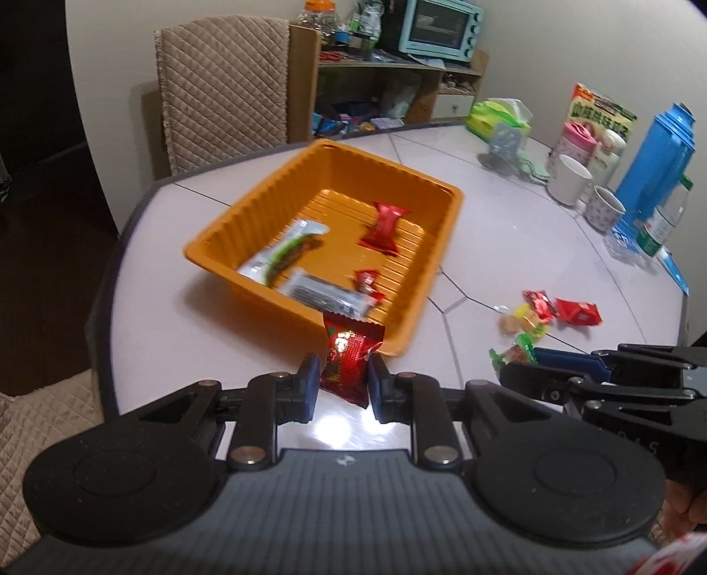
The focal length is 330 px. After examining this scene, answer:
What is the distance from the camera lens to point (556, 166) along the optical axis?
56.1 centimetres

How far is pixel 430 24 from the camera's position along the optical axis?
1.026 meters

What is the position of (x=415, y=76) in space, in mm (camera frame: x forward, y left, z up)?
(1190, -295, 863)

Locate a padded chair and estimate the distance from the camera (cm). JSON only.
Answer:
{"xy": [221, 89], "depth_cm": 87.8}

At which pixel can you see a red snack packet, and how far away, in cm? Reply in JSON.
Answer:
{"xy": [347, 361], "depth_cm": 15.2}

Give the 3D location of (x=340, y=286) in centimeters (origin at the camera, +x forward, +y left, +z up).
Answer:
(35.9, 0.6, -0.7)

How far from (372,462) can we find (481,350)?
31.0 cm

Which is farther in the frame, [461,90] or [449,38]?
[461,90]

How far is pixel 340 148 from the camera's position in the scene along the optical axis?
0.435 metres

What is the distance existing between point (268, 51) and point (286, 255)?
0.908 m

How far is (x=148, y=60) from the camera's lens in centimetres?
81.7

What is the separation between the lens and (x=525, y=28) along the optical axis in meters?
0.940

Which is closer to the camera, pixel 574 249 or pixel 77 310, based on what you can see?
pixel 574 249

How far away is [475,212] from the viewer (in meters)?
0.499

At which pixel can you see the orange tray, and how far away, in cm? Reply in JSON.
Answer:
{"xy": [274, 186], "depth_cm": 36.7}

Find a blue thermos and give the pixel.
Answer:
[654, 164]

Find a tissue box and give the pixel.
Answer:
(499, 117)

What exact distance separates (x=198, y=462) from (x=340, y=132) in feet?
4.024

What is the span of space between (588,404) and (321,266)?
0.308 meters

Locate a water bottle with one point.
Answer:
(663, 217)

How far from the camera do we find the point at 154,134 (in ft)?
3.446

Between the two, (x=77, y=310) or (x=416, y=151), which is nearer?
(x=416, y=151)

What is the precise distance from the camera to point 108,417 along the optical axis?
22.6 cm
